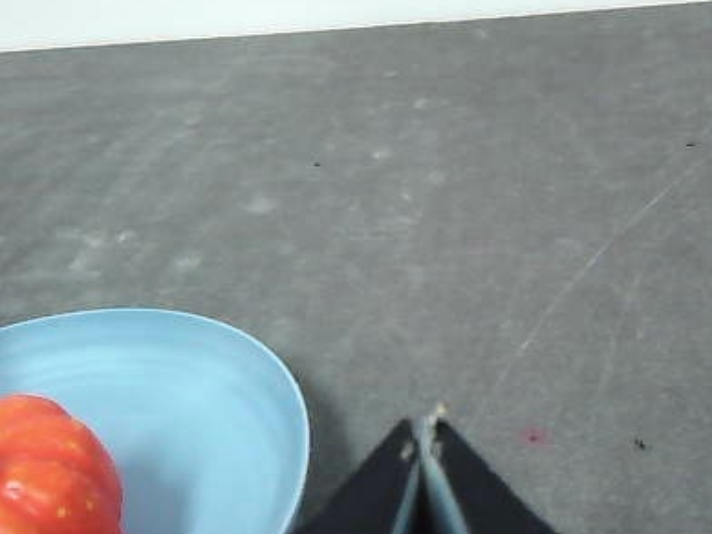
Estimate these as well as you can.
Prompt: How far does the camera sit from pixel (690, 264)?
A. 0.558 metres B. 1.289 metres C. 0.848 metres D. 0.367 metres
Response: D

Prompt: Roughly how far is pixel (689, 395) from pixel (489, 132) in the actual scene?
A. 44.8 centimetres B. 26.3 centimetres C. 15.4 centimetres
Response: B

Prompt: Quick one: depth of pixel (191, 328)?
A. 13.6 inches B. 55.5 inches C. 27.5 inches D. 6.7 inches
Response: A

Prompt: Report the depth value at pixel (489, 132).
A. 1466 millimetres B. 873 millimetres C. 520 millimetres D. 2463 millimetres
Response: C

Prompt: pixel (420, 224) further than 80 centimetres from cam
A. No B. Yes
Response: A

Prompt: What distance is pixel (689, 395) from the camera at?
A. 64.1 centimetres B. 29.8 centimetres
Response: B

